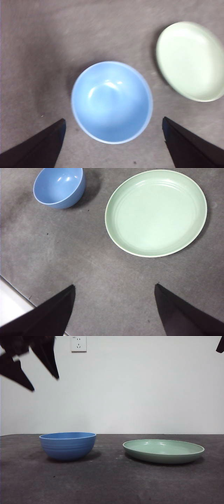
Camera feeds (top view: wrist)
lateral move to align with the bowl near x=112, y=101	0.006 m to the left
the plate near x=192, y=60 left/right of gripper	right
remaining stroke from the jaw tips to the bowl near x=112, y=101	0.172 m
